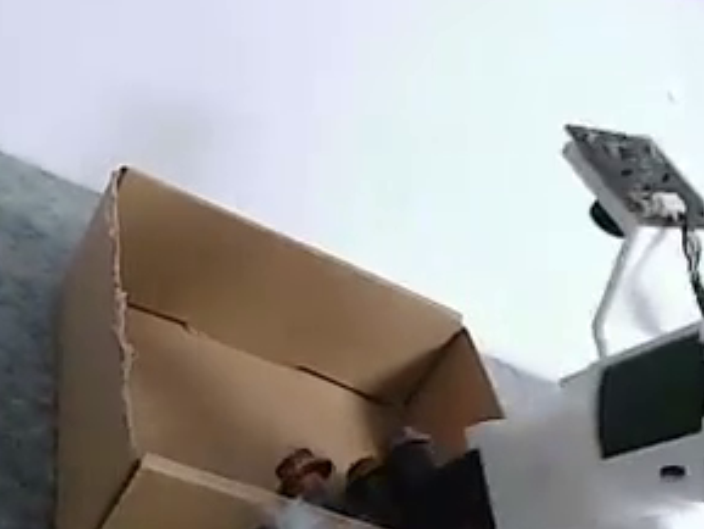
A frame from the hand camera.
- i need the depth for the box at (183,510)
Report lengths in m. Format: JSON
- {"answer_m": 0.269}
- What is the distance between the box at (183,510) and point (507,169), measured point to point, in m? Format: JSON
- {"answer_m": 0.290}
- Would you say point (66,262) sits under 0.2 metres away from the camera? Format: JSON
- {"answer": false}
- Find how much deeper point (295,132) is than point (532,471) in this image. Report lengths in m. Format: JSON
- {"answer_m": 0.189}
